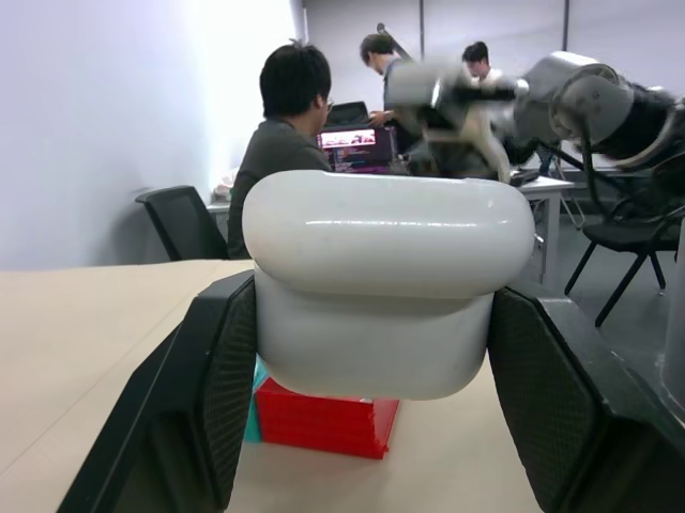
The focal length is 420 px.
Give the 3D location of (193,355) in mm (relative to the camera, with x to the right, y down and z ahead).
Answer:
(-23, 15, 66)

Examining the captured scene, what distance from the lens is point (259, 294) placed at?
0.087m

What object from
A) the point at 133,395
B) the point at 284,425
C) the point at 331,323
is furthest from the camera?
the point at 284,425

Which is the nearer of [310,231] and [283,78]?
[310,231]

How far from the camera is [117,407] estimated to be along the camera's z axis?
61mm

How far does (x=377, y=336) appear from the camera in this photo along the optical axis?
8.4cm

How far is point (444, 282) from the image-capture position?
7.5 cm

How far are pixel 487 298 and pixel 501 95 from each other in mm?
232

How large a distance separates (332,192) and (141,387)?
45 millimetres

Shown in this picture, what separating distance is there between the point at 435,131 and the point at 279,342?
23.4cm

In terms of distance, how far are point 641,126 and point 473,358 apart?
1.057ft

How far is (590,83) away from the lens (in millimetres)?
296

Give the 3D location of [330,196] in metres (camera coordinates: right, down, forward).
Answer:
(-0.002, -0.011, 0.077)

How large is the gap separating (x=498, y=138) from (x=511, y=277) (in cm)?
24.6

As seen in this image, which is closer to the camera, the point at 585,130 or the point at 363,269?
the point at 363,269

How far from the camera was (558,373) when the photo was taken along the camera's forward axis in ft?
0.211

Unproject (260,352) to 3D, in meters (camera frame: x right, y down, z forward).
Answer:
(-0.017, 0.020, 0.090)

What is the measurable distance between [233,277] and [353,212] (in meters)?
0.032

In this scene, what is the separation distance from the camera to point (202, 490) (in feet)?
0.216

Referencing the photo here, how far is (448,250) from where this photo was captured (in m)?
0.073

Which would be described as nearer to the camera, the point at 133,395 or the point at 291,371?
the point at 133,395

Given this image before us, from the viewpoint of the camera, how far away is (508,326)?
3.26 inches

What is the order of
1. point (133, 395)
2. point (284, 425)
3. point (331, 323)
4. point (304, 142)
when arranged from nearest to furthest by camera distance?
1. point (133, 395)
2. point (331, 323)
3. point (284, 425)
4. point (304, 142)
